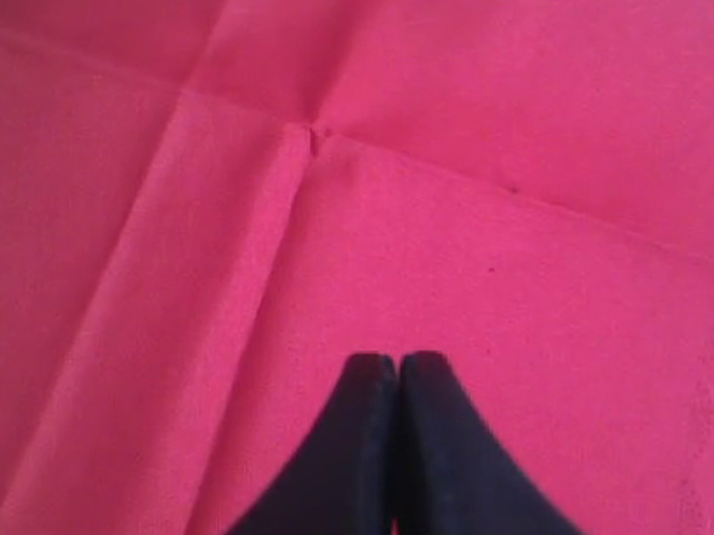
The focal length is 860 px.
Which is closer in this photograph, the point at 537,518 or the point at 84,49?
the point at 537,518

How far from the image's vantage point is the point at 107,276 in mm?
297

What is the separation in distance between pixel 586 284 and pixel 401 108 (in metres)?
0.09

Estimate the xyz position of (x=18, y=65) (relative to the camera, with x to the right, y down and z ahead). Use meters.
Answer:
(-0.119, -0.071, 0.304)

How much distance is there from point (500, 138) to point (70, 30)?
162 mm

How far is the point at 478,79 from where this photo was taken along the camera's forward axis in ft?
1.05

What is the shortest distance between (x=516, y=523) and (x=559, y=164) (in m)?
0.26

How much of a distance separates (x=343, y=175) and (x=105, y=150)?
3.31 inches

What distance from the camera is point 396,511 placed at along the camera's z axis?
10.8 centimetres

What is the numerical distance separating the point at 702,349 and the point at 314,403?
5.64 inches

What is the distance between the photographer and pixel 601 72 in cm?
32.7

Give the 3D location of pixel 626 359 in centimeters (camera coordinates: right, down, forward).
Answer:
(9.7, 3.3, 31.3)

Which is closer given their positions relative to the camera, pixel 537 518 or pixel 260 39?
pixel 537 518

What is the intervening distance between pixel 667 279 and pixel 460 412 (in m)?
0.24

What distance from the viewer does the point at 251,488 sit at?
0.29 metres

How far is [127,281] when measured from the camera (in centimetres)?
29.8

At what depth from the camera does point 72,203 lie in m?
0.30

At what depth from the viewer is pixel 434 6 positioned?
0.32 m

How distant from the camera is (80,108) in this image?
0.999ft

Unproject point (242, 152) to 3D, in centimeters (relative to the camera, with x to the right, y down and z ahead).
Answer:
(-4.1, -4.1, 30.8)

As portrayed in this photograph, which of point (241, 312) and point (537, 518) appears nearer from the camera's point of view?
point (537, 518)
